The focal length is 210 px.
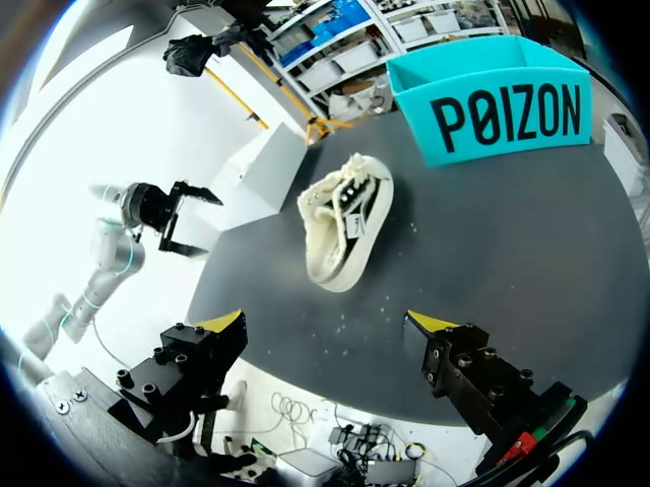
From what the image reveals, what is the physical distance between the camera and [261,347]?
35.9cm

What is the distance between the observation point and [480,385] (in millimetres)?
41

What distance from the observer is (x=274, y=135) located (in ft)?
1.901

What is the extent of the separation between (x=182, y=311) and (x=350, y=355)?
1.545 m

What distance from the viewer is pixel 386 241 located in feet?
1.062

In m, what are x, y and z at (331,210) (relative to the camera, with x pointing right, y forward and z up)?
(0.008, 0.329, 0.047)

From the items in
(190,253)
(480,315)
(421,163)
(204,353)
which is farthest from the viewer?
(421,163)

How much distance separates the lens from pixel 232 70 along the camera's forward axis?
154.3 centimetres

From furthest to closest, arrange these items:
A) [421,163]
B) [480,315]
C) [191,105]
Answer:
1. [191,105]
2. [421,163]
3. [480,315]

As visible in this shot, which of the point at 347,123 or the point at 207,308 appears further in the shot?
the point at 347,123

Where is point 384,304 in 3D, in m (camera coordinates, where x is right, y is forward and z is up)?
(0.078, 0.273, -0.086)

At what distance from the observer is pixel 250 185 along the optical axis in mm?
506

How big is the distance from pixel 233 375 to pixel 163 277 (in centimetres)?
93.4

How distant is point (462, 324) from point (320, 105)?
2782 mm

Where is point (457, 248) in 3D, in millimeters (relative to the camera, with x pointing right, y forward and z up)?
(174, 248, -9)

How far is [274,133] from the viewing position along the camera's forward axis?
58.2cm

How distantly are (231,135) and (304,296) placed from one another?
6.294ft

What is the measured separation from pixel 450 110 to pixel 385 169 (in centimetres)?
15.5

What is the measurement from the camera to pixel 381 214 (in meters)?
0.330

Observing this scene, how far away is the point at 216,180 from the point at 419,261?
819mm

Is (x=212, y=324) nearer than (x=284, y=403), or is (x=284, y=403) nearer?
(x=212, y=324)

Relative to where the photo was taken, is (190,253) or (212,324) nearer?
(212,324)

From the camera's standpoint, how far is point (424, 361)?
0.256ft
